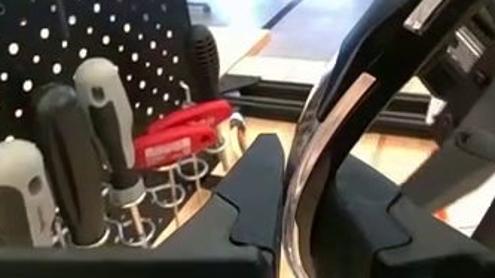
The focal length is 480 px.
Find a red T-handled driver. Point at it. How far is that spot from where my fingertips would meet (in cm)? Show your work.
Where the fingertips would meet: at (290, 158), depth ≈ 11.0 cm
Red T-handled driver: at (208, 113), depth ≈ 39.2 cm
Forward = object depth - fingertip depth = 39.2 - 11.0 = 28.2 cm
Right of the fingertips ≈ -4.0 cm
Down from the fingertips ≈ 1.3 cm
Total distance = √(forward² + right² + down²) = √(28.2² + (-4.0)² + 1.3²) = 28.5 cm
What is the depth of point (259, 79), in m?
0.71
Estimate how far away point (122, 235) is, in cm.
35.0
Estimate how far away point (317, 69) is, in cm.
76.2
